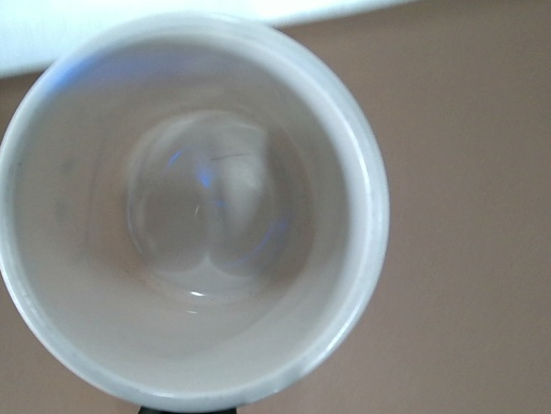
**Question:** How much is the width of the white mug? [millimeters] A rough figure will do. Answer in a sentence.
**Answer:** A grasp on the white mug requires a jaw opening of about 96 mm.

